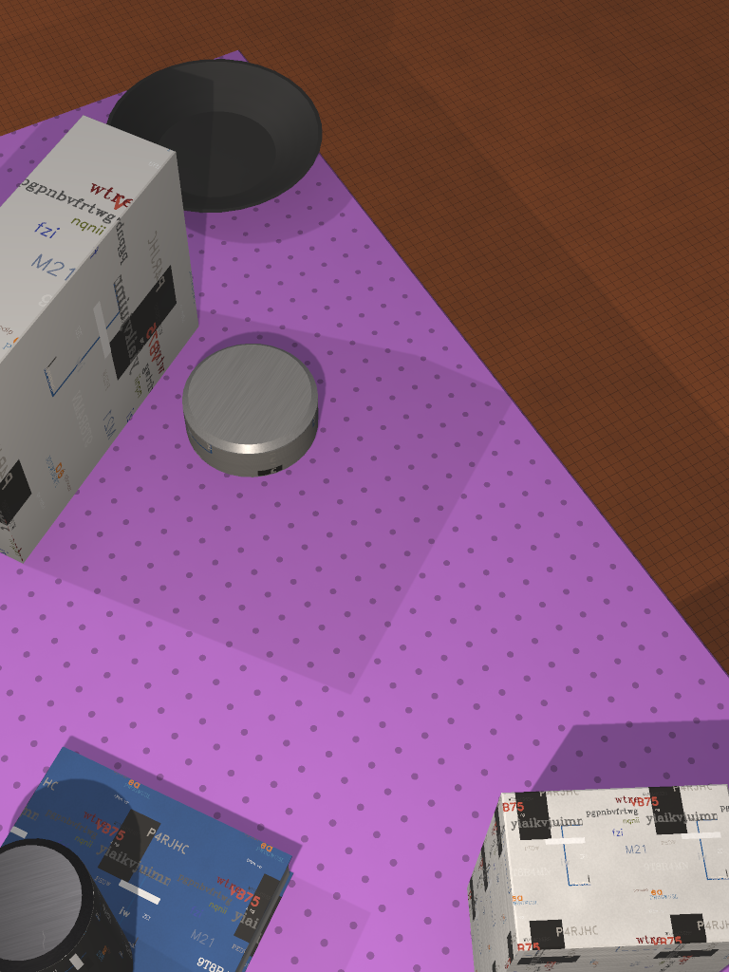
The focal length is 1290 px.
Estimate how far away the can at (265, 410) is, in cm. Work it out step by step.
Actual size ≈ 8.3 cm
Opposite edges: (183, 410), (317, 410)
Apparent size = 317 − 183 = 134 px
Depth = focal length × actual size / apparent size = 1290 × 8.3 / 134 = 79.9 cm
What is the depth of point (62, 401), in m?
0.740
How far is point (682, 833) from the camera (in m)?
0.544
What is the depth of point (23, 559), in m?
0.777
